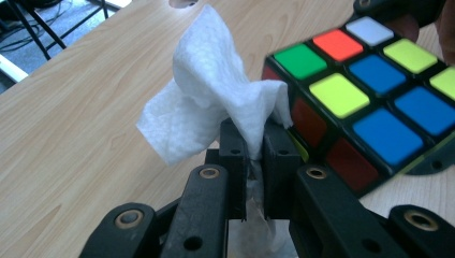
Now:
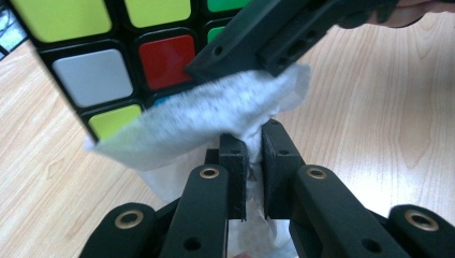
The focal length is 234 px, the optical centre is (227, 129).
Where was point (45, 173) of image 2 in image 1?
[109, 145]
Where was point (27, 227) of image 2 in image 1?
[93, 188]
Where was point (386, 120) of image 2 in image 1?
hidden
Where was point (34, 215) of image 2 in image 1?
[99, 179]
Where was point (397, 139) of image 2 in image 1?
hidden
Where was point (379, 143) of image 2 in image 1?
hidden
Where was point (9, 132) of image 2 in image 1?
[78, 106]
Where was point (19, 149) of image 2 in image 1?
[87, 121]
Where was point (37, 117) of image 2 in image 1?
[102, 95]
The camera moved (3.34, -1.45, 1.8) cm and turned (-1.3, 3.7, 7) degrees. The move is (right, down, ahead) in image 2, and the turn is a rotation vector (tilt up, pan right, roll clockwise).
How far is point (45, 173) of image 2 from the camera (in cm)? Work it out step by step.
Same point in image 1: (109, 145)
Lens distortion: small
Corrected for the turn = (109, 145) rotated by (1.3, -3.7, -7) degrees = (92, 156)
Disparity in x = 92 - 45 = 47 px
Pixels from centre = 92 - 227 = -135 px
Depth = (focal length * move right - pixels from centre * move ahead) / disparity = (234 * 3.34 - (-135) * 1.8) / 47 = (781.56 - (-243)) / 47 = 1024.56 / 47 = 21.8 cm
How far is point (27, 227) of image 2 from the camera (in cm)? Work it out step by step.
Same point in image 1: (93, 188)
Lens distortion: small
Corrected for the turn = (93, 188) rotated by (1.3, -3.7, -7) degrees = (81, 202)
Disparity in x = 81 - 27 = 54 px
Pixels from centre = 81 - 227 = -146 px
Depth = (focal length * move right - pixels from centre * move ahead) / disparity = (234 * 3.34 - (-146) * 1.8) / 54 = (781.56 - (-262.8)) / 54 = 1044.36 / 54 = 19.3 cm
